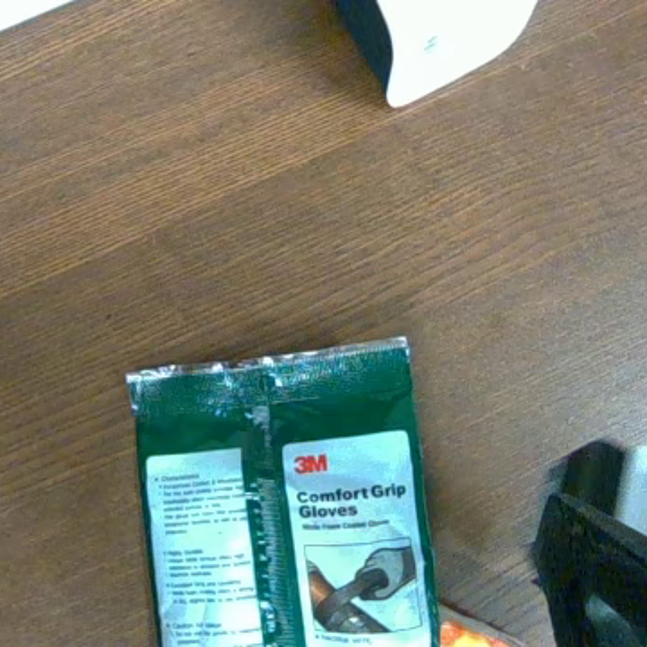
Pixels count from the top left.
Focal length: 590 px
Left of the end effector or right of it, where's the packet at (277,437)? right
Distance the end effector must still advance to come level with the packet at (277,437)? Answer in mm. 160
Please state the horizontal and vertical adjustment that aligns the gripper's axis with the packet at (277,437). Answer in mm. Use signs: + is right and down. (12, 102)
